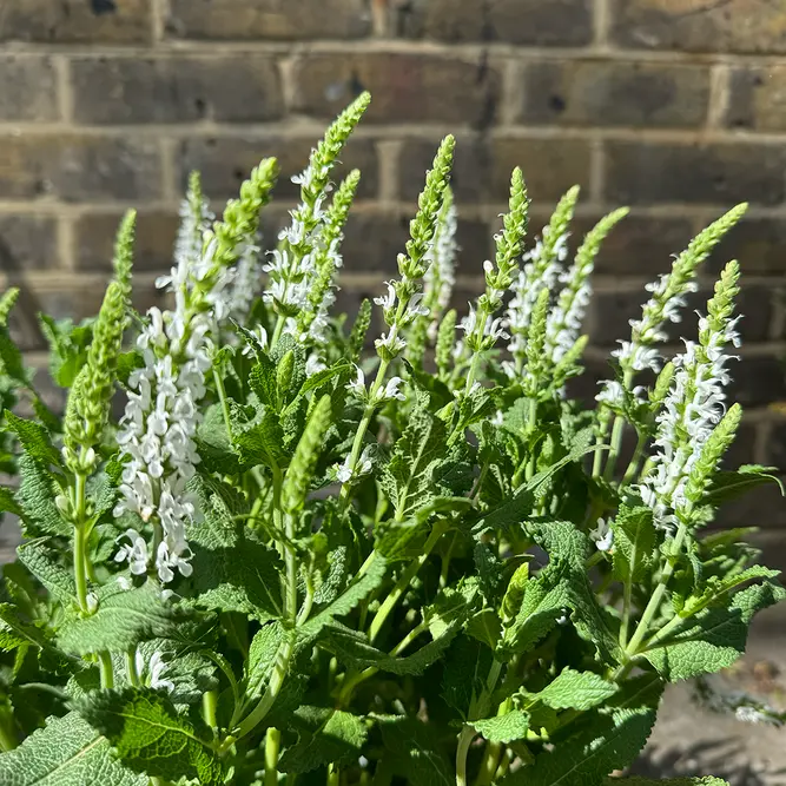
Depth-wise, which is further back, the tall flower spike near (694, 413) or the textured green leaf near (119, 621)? the tall flower spike
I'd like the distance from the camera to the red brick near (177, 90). 1088 millimetres
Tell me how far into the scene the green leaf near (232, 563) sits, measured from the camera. 554 millimetres
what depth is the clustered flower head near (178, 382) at 502 millimetres
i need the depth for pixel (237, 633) 624 millimetres
